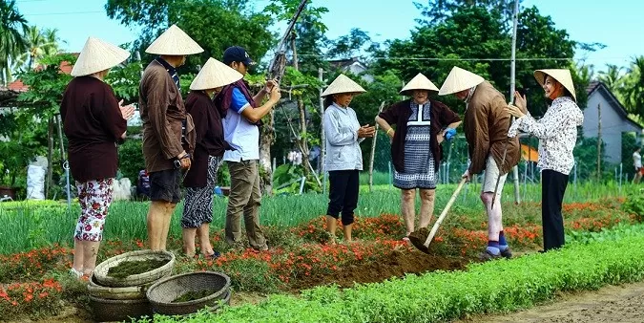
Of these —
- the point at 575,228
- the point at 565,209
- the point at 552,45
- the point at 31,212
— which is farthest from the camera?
the point at 552,45

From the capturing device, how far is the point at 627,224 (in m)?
11.4

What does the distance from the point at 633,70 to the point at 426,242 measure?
45371 millimetres

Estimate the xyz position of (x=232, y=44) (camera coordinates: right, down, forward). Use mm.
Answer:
(-2983, -3887, 27453)

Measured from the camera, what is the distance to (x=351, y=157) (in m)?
8.50

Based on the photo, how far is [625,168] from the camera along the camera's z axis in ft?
130

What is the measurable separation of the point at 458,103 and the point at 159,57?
2344 centimetres

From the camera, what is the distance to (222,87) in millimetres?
7406

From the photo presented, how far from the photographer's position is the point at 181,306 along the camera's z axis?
4.96 m

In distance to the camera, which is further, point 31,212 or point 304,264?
point 31,212

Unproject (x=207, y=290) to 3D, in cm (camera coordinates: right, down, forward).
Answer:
(-76, 85, 546)

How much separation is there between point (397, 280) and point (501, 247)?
2.94 m

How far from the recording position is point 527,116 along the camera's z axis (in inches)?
310

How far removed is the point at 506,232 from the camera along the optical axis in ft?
30.7

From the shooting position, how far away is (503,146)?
8.21 m

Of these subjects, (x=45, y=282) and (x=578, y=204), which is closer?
(x=45, y=282)

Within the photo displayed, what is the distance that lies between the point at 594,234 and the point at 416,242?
2493 millimetres

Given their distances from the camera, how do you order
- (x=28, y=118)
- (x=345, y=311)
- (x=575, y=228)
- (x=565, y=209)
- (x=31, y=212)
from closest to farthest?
1. (x=345, y=311)
2. (x=31, y=212)
3. (x=575, y=228)
4. (x=565, y=209)
5. (x=28, y=118)

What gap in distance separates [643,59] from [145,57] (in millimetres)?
27268

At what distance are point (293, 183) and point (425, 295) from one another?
33.9 ft

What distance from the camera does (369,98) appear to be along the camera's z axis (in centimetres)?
2848

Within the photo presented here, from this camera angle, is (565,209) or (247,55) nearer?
(247,55)

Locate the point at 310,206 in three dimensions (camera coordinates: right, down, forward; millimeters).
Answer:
(-144, 568, 10352)
